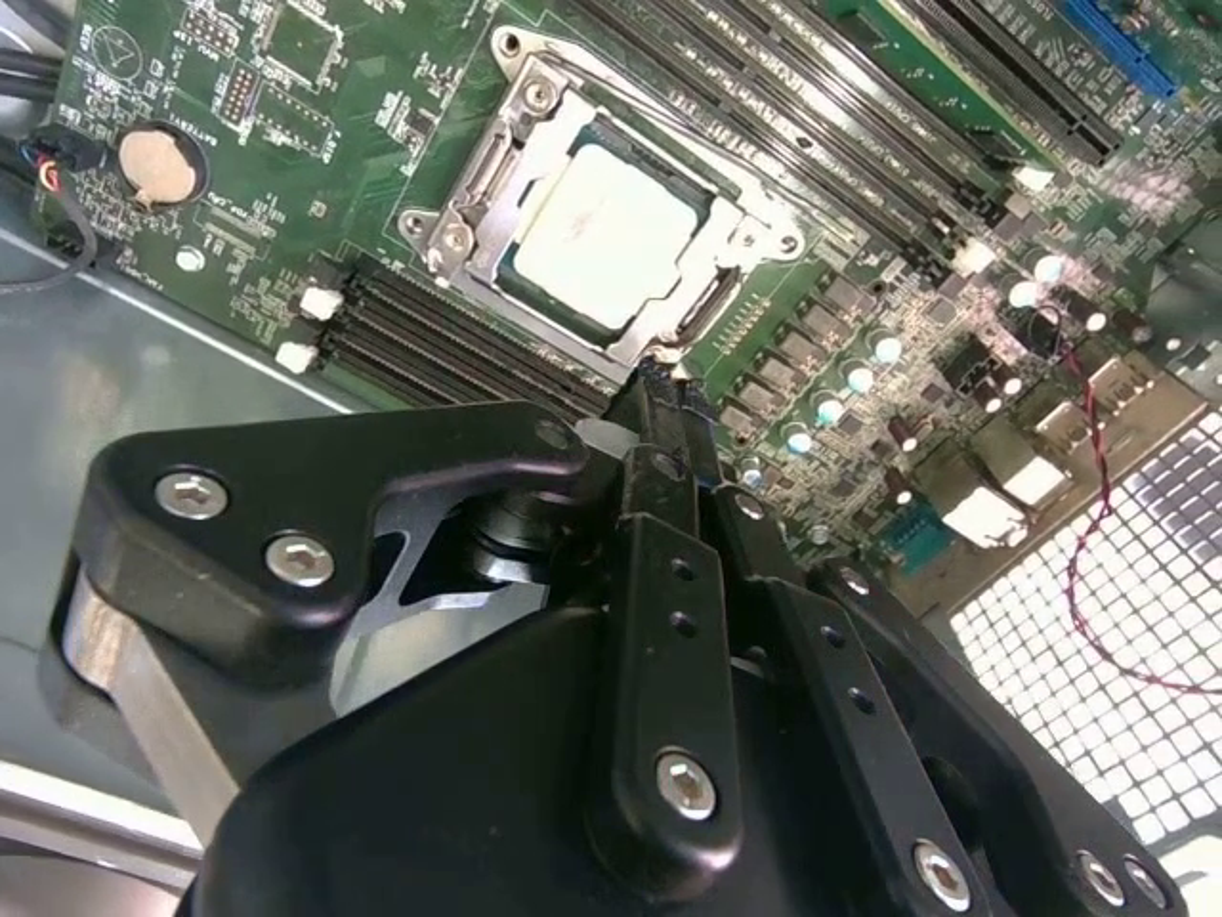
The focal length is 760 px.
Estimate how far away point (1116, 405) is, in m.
0.232
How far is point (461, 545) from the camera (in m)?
0.107
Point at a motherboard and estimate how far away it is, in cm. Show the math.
Position in the image: (854, 211)
Endpoints: (147, 285), (1150, 285)
Size in pixels = 1150 - 147 = 1003 px
Physical size: about 30.5 cm
Distance from the camera = focal length * physical size / size in pixels = 760 * 30.5 / 1003 = 23.1 cm
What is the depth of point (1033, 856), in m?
0.079
